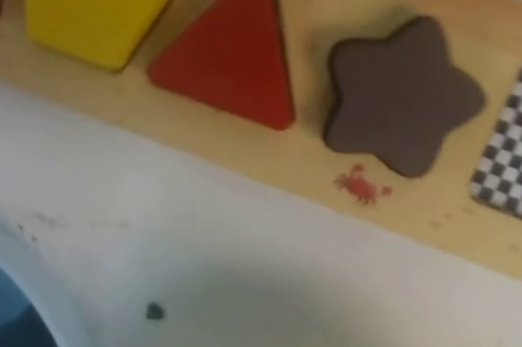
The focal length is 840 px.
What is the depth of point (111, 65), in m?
0.204
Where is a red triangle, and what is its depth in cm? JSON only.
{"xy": [227, 63], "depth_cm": 19.6}
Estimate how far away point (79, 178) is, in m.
0.222
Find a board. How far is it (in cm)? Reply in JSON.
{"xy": [494, 30], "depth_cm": 18.6}
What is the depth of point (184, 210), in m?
0.217
